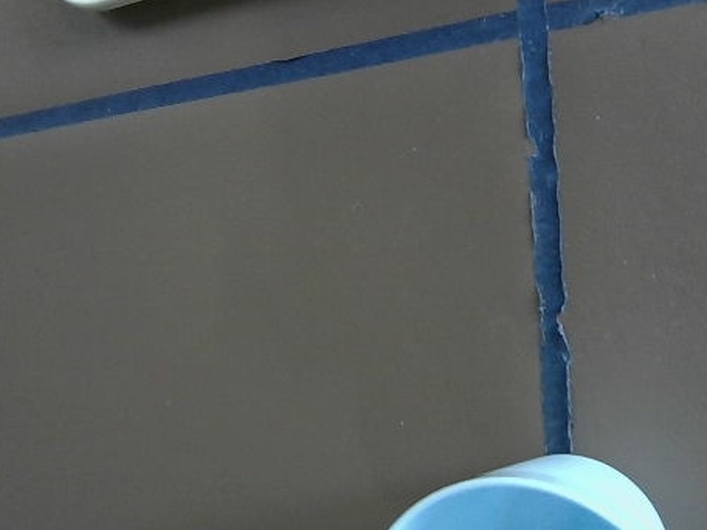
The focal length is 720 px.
<question>Seen from the camera, which is farther off, the surface at (633, 523) or the surface at (628, 55)?</question>
<answer>the surface at (628, 55)</answer>
<question>Which is closer to the camera if you compare the surface at (569, 42) and the surface at (213, 51)?</question>
<answer>the surface at (569, 42)</answer>
<question>What is the distance between the camera and the surface at (678, 123)?</question>
<answer>22.0 cm</answer>
<question>please estimate depth for the surface at (476, 44)</question>
<answer>25.0 cm</answer>
<question>What depth does the camera see the surface at (701, 84) at?</question>
<answer>21.8 cm</answer>
